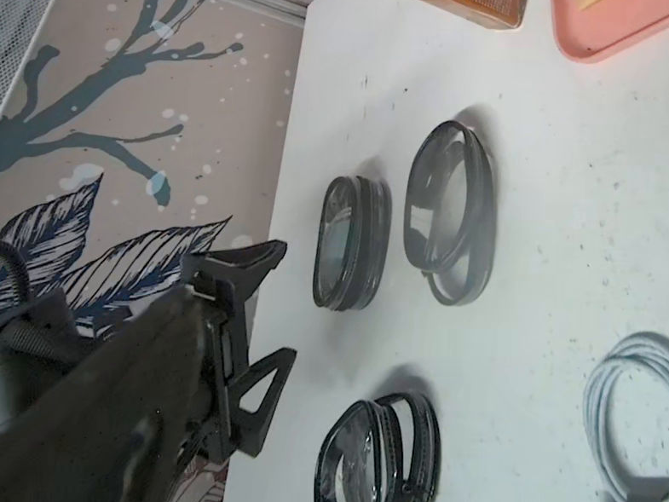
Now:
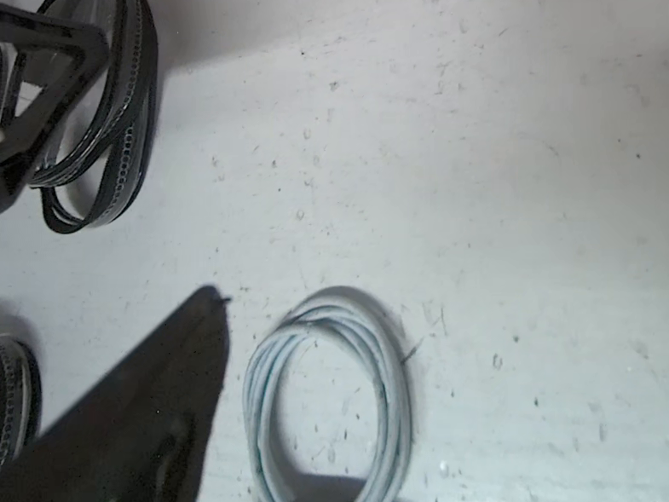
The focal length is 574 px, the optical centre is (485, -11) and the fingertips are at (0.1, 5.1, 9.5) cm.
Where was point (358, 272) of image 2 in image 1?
[653, 320]
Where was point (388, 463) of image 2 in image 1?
out of view
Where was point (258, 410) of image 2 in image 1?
[596, 429]
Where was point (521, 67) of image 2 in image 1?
out of view
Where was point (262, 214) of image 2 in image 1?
[578, 284]
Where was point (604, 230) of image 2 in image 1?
out of view
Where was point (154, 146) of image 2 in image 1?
[497, 243]
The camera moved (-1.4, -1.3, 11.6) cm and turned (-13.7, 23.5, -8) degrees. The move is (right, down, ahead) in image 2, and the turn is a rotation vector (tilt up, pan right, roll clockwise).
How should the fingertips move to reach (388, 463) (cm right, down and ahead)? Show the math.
In image 1: out of view, so can't triangulate
Depth: about 18.1 cm
Right of the camera: about -3.1 cm
Down from the camera: about 14.0 cm
Offset = (right, down, depth) - fingertips = (-3.1, 14.0, 18.1) - (0.1, 5.1, 9.5) = (-3.2, 8.9, 8.6) cm
If I closed now, would that point be between the fingertips? no
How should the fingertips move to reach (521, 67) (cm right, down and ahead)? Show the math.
In image 1: out of view, so can't triangulate
Depth: about 20.0 cm
Right of the camera = (x - centre x) * depth / focal length = (521 - 485) * 20.0 / 574 = 1.3 cm
Down from the camera = (y - centre y) * depth / focal length = (67 - (-11)) * 20.0 / 574 = 2.7 cm
Offset = (right, down, depth) - fingertips = (1.3, 2.7, 20.0) - (0.1, 5.1, 9.5) = (1.2, -2.4, 10.5) cm
If I closed now, would that point be between the fingertips? no
